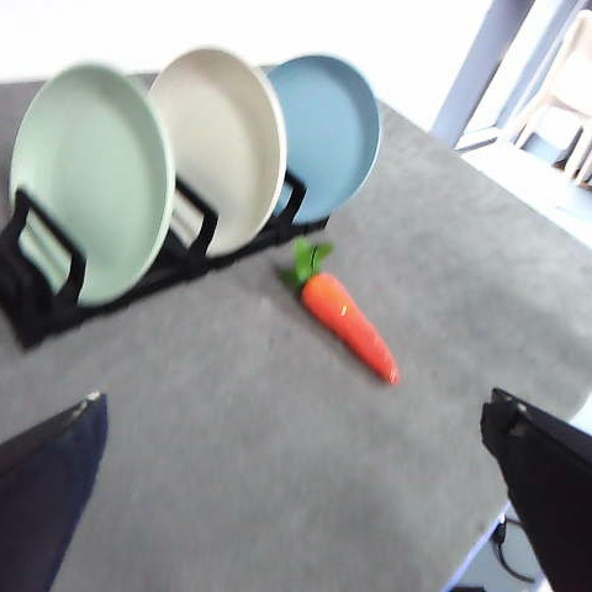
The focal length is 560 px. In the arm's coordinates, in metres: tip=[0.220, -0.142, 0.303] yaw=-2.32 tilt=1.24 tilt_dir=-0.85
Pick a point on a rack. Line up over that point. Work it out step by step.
Rack: pixel (38, 313)
Spot straight below the gripper: below the image
Offset right in the image ≈ -0.153 m
Offset up in the image ≈ 0.266 m
Image right, in the arm's axes = (cos(yaw), sin(yaw)) = (cos(-2.32), sin(-2.32)) = (-0.681, -0.732)
Image up, in the arm's axes = (-sin(yaw), cos(yaw)) = (0.732, -0.681)
Move = offset right × image right + offset up × image up = -0.153 × (-0.681, -0.732) + 0.266 × (0.732, -0.681) = (0.299, -0.069) m
New position = tip + move = (0.220, -0.142) + (0.299, -0.069) = (0.519, -0.211) m
Length of the move = √(0.299² + (-0.069)²) = 0.307 m
Lined up before the move (within 0.02 m)? 0.307 ≥ 0.02, so no
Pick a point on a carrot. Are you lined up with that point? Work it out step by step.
Carrot: pixel (327, 299)
Spot straight below the gripper: below the image
Offset right in the image ≈ 0.101 m
Offset up in the image ≈ 0.353 m
Image right, in the arm's axes = (cos(yaw), sin(yaw)) = (cos(-2.32), sin(-2.32)) = (-0.681, -0.732)
Image up, in the arm's axes = (-sin(yaw), cos(yaw)) = (0.732, -0.681)
Move = offset right × image right + offset up × image up = 0.101 × (-0.681, -0.732) + 0.353 × (0.732, -0.681) = (0.190, -0.314) m
New position = tip + move = (0.220, -0.142) + (0.190, -0.314) = (0.410, -0.456) m
Length of the move = √(0.190² + (-0.314)²) = 0.367 m
Lined up (within 0.02 m)? 0.367 ≥ 0.02, so no
